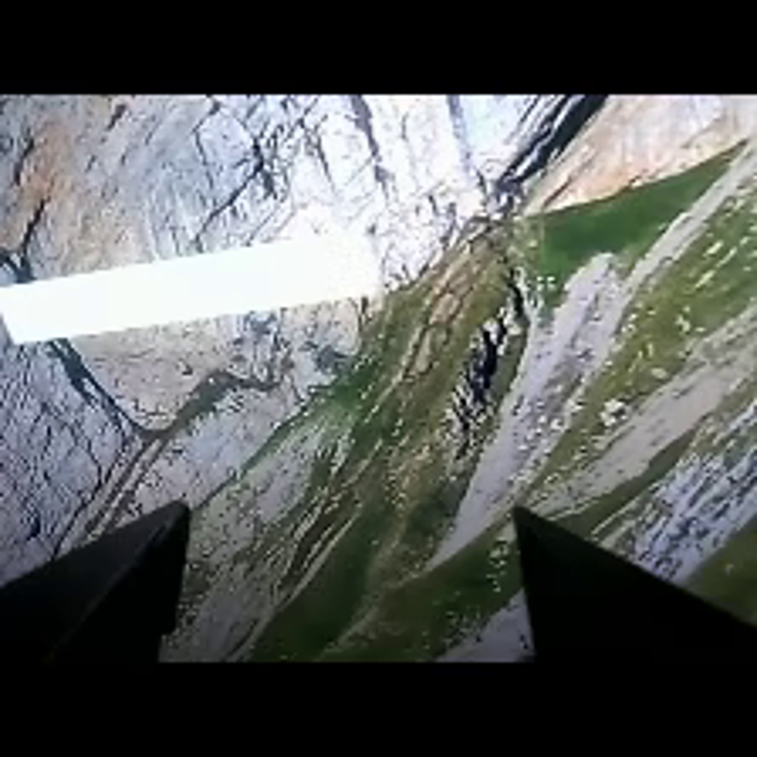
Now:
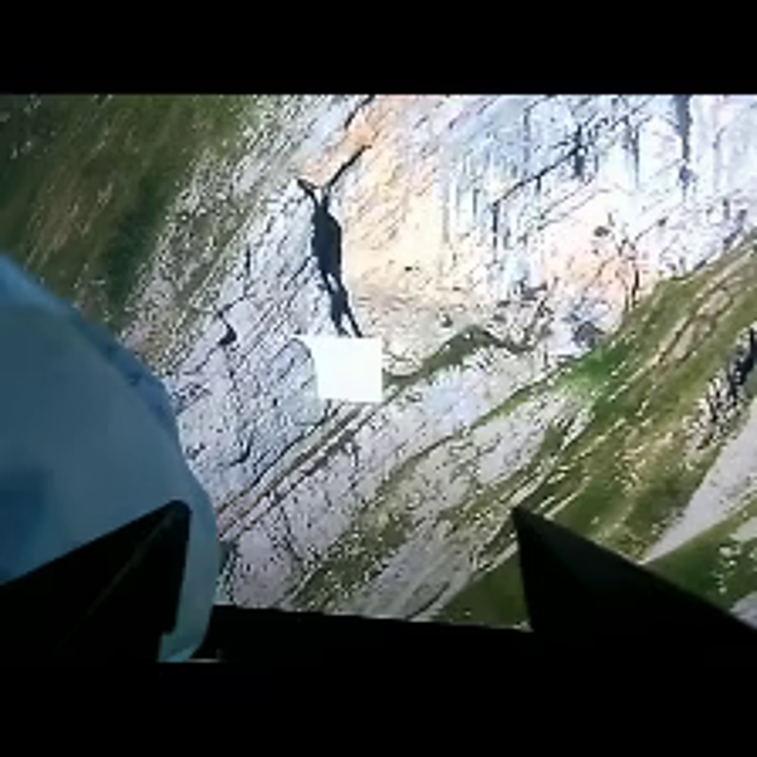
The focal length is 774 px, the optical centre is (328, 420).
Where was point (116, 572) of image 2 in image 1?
on the gripper
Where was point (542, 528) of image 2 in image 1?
on the gripper
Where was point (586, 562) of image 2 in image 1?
on the gripper
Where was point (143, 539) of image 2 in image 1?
on the gripper
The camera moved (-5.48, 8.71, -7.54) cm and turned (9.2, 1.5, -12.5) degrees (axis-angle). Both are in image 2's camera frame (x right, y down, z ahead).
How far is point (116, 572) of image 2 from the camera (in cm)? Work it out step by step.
Same point in image 1: it moves with the camera, so can't triangulate
Depth: about 12.9 cm
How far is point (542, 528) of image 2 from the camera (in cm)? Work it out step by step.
Same point in image 1: it moves with the camera, so can't triangulate
Depth: about 15.1 cm
